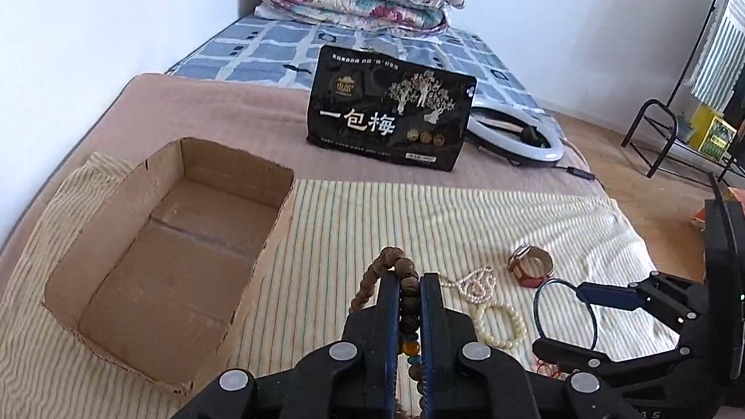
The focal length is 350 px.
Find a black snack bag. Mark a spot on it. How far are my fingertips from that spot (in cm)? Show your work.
Where the fingertips would meet: at (406, 285), depth ≈ 13.1 cm
Black snack bag: at (375, 105), depth ≈ 50.1 cm
Forward = object depth - fingertip depth = 50.1 - 13.1 = 37.0 cm
Right of the fingertips ≈ -4.6 cm
Down from the fingertips ≈ -16.4 cm
Distance = √(forward² + right² + down²) = √(37.0² + (-4.6)² + (-16.4)²) = 40.7 cm
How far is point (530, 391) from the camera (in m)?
0.062
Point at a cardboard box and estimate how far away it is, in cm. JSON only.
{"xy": [154, 282], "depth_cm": 26.9}
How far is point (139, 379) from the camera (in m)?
0.202
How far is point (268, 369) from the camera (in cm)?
25.5
